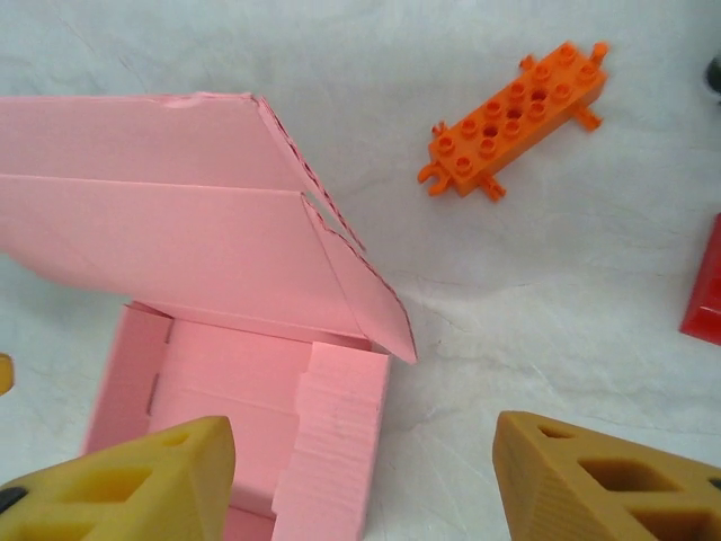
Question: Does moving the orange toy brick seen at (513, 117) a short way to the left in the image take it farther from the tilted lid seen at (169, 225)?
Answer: No

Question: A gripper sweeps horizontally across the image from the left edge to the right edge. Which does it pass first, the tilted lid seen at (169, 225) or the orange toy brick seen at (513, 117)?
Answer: The tilted lid

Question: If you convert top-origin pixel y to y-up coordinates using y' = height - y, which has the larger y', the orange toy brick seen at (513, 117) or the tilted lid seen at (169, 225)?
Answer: The orange toy brick

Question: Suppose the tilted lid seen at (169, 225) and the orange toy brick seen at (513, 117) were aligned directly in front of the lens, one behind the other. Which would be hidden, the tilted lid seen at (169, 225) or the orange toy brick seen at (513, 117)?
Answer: The orange toy brick

